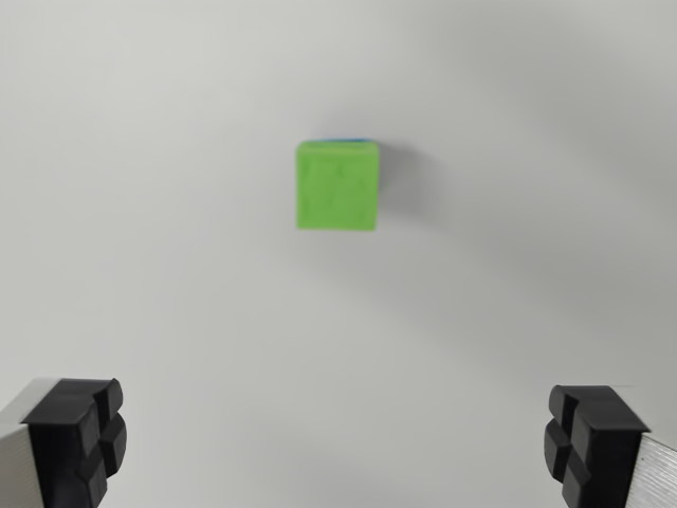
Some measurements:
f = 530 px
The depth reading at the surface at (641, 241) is 469 mm.
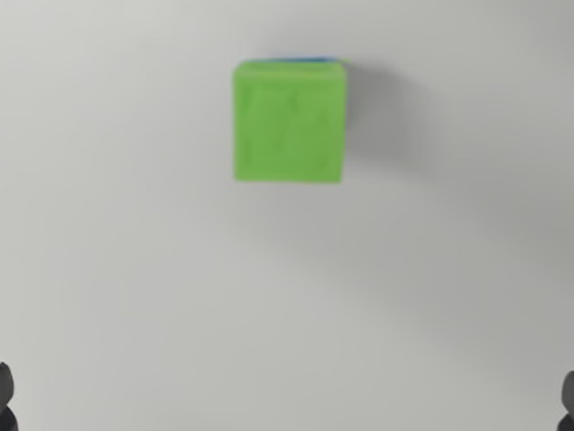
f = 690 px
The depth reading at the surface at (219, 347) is 479 mm.
